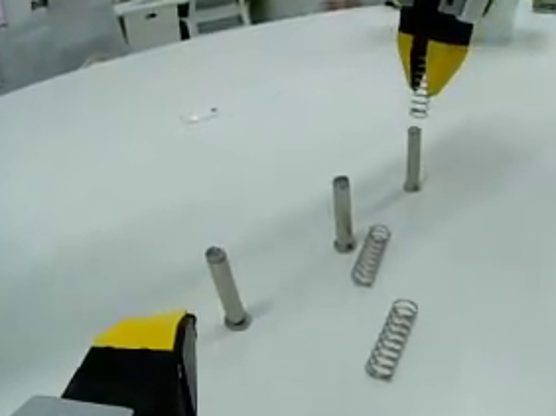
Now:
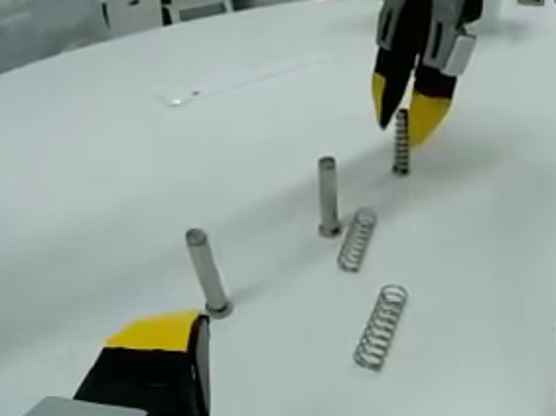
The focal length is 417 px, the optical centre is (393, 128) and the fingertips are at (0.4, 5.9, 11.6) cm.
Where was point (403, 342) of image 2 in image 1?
[413, 354]
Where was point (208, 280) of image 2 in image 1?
[227, 295]
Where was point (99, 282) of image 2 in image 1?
[119, 297]
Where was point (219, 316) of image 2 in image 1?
[238, 328]
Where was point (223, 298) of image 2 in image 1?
[242, 312]
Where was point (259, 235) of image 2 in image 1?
[275, 251]
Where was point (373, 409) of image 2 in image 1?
out of view
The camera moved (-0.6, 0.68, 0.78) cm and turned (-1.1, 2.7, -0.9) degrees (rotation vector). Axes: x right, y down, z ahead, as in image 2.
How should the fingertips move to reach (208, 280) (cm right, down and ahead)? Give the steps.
In image 1: (227, 295)
Lens distortion: too large to triangulate
Estimated depth: about 19.8 cm
Right of the camera: about -10.0 cm
Down from the camera: about 8.2 cm
From the fingertips = (right, down, depth) - fingertips = (-10.0, 8.2, 19.8) - (0.4, 5.9, 11.6) = (-10.4, 2.3, 8.2) cm
Is that point where the fingertips would close? no
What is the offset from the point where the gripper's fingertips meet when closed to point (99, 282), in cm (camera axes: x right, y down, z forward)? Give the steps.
In image 1: (119, 297)
Lens distortion: too large to triangulate
Estimated depth: about 21.4 cm
Right of the camera: about -19.7 cm
Down from the camera: about 10.3 cm
From the fingertips = (right, down, depth) - fingertips = (-19.7, 10.3, 21.4) - (0.4, 5.9, 11.6) = (-20.1, 4.4, 9.8) cm
Is that point where the fingertips would close? no
